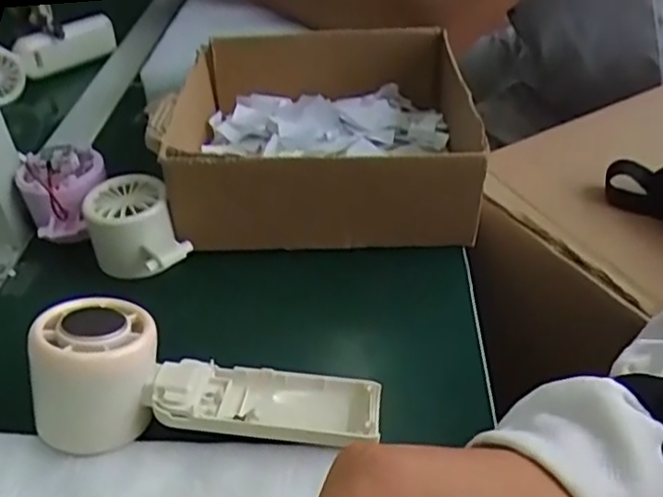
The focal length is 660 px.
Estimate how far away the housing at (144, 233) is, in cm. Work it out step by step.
Opposite edges: (109, 178), (154, 275)
True span ≈ 6.9 cm
Span in the image = sqrt((154 - 109)^2 + (275 - 178)^2) = 107 px
Depth = focal length * true span / span in the image = 660 * 6.9 / 107 = 42.6 cm
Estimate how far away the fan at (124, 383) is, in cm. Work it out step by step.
Opposite edges: (30, 391), (378, 382)
True span ≈ 17.0 cm
Span in the image = sqrt((378 - 30)^2 + (391 - 382)^2) = 348 px
Depth = focal length * true span / span in the image = 660 * 17.0 / 348 = 32.2 cm
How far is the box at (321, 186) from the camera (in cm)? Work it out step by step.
Opposite edges: (157, 155), (487, 145)
True span ≈ 24.4 cm
Span in the image = sqrt((487 - 157)^2 + (155 - 145)^2) = 330 px
Depth = focal length * true span / span in the image = 660 * 24.4 / 330 = 48.8 cm
